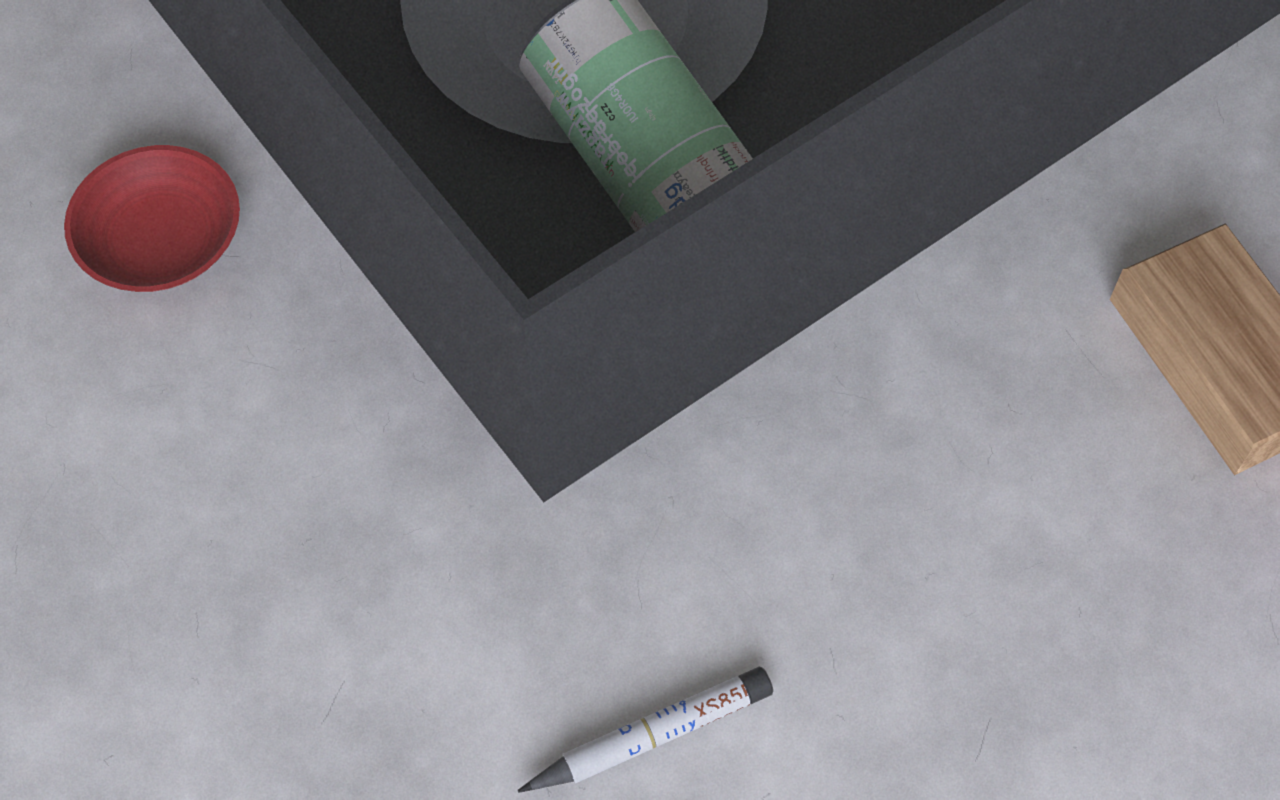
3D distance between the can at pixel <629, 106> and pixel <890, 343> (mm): 171
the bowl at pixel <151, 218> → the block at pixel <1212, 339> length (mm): 520
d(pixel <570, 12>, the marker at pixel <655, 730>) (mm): 336
